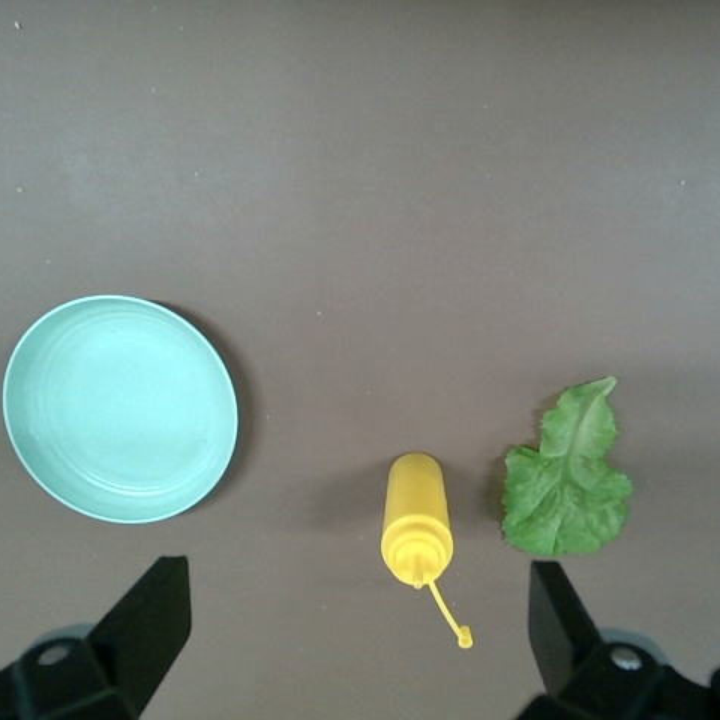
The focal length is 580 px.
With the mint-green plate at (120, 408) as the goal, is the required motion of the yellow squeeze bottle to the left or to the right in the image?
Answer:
left
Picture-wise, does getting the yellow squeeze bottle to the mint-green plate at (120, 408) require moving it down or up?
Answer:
up
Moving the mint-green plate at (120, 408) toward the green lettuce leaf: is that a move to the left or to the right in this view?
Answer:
right
